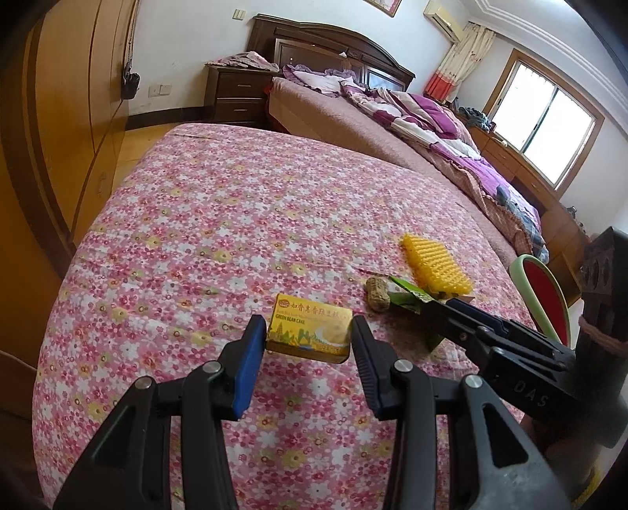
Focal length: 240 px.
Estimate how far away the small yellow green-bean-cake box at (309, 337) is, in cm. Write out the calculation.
True size ≈ 2.9 cm
Opposite edges: (305, 358), (317, 301)
Size in the image = √((317 - 305)² + (358 - 301)²) = 58 px
Depth = focal length · true size / size in the image = 240 · 2.9 / 58 = 12.0 cm
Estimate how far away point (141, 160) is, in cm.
22.7
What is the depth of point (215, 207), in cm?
21.2
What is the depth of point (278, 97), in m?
1.366
